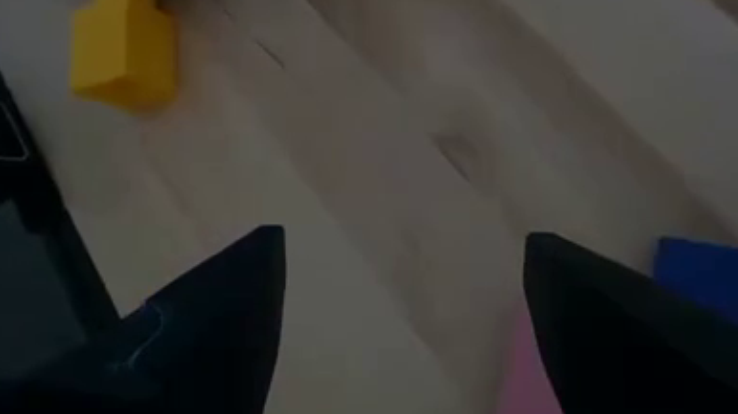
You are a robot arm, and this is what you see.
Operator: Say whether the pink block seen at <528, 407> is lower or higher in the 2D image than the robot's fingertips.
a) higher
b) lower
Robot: b
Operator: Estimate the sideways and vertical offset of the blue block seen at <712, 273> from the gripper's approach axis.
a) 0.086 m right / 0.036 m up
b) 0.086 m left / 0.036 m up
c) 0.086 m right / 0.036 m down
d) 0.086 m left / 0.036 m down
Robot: c
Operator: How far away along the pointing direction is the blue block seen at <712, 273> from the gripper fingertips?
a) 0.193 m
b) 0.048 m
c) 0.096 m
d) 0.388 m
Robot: b
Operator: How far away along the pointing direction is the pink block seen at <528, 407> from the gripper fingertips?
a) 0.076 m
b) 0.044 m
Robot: b
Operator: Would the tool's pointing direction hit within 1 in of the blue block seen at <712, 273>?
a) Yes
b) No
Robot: b
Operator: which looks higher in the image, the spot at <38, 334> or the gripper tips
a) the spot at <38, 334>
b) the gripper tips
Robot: b
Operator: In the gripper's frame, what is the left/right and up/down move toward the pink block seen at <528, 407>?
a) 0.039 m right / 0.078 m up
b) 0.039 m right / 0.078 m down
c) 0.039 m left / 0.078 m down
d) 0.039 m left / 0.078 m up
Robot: b
